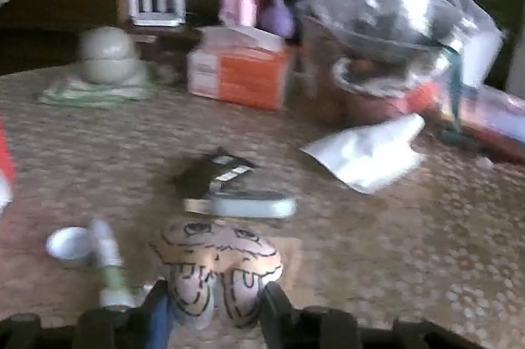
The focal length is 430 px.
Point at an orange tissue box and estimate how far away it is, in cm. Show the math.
Position in the image: (239, 65)
Endpoints: (231, 102), (246, 27)
Apparent size = √((246 - 231)² + (102 - 27)²) = 76 px
Physical size ≈ 10.7 cm
Depth = focal length × physical size / apparent size = 430 × 10.7 / 76 = 60.5 cm
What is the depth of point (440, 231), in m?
0.399
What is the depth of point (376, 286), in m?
0.350
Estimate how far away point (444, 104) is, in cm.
50.2
